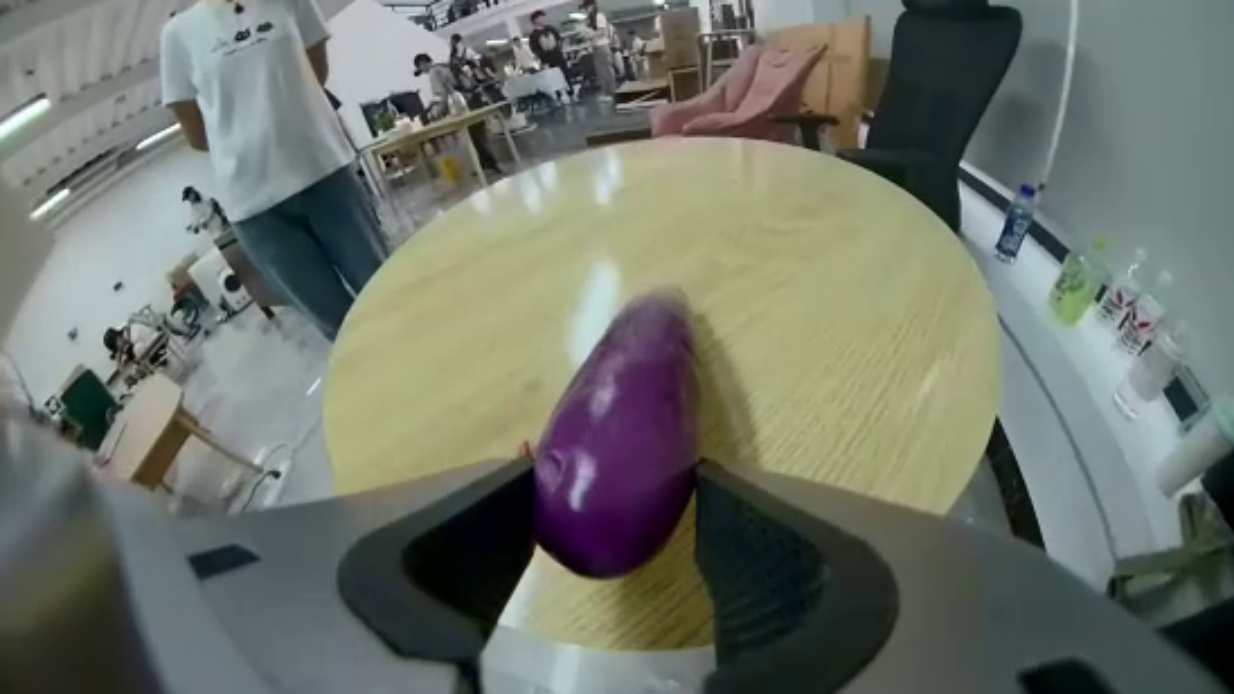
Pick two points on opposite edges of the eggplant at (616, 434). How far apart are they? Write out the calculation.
True size ≈ 4.5 cm
Opposite edges: (543, 434), (696, 434)
Size in the image = 696 − 543 = 153 px
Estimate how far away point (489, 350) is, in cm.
21.9
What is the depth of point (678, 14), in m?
3.08
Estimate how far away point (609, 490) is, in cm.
7.9
